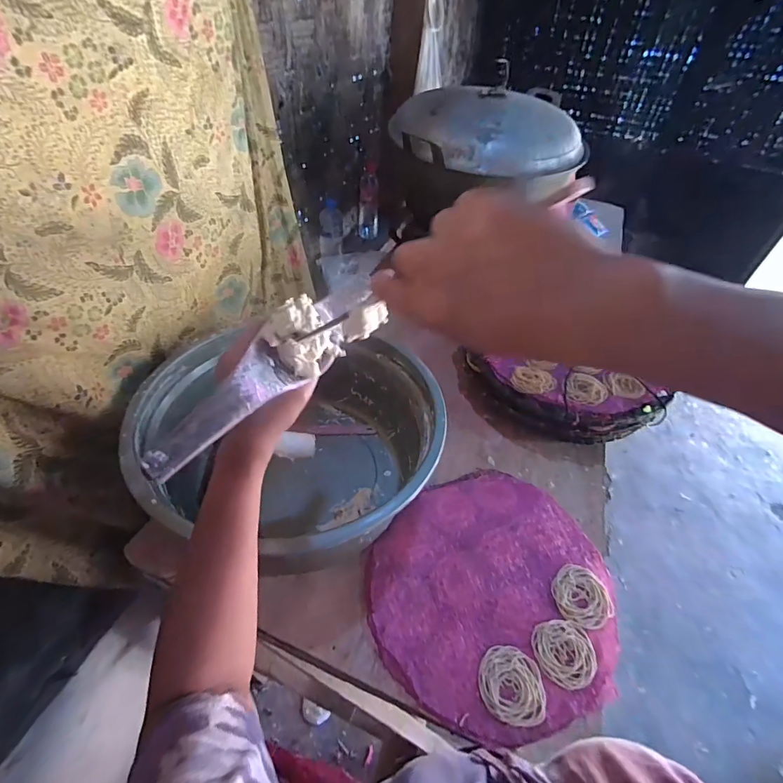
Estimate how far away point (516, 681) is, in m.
0.490
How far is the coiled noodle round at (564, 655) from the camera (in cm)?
52.4
